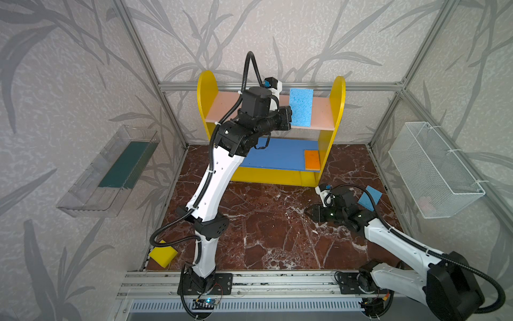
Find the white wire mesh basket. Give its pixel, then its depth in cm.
(443, 185), 62.6 cm
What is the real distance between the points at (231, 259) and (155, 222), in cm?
43.7
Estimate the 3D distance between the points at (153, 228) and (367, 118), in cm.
128.6
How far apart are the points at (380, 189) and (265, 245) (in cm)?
66.5
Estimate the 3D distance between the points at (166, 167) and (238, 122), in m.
0.794
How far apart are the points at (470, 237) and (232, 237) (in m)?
0.876
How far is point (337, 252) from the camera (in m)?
0.834
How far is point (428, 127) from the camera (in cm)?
79.9
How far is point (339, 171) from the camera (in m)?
1.108
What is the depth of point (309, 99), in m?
0.643
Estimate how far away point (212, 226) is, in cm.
48.6
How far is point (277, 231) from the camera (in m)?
0.891
